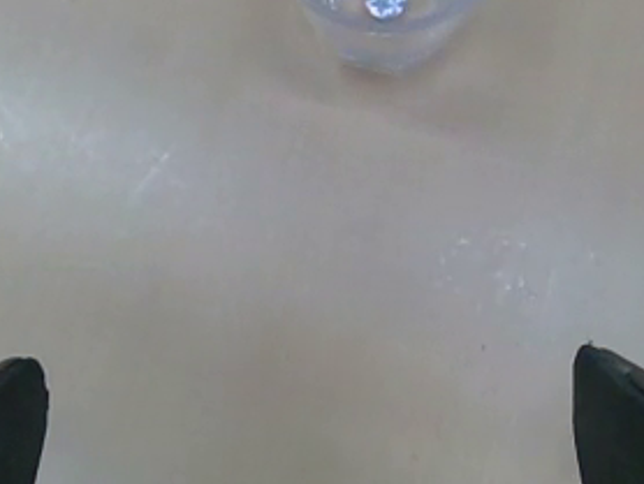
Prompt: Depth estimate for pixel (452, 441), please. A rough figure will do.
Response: About 0.29 meters

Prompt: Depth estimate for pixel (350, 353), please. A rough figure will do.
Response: About 0.29 meters

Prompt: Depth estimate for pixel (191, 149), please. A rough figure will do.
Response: About 0.30 meters

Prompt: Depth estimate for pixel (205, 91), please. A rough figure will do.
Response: About 0.30 meters

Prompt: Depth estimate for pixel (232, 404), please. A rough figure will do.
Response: About 0.29 meters

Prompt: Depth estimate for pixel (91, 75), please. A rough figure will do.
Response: About 0.30 meters

